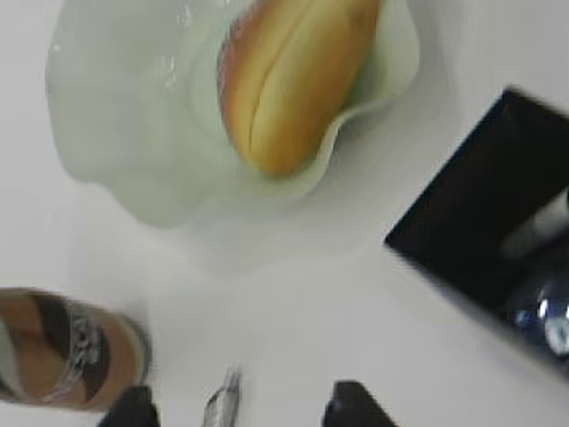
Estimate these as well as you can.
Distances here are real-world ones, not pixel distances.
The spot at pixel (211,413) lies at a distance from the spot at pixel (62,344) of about 3.3 in.
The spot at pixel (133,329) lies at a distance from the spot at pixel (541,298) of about 8.3 in.
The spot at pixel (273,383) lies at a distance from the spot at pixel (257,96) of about 5.6 in.
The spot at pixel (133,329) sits 16.6 in from the camera.
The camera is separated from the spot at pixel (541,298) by 13.4 in.
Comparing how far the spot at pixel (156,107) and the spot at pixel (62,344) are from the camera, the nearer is the spot at pixel (62,344).
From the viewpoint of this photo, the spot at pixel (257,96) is 14.7 in away.
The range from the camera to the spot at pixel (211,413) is 15.4 in.
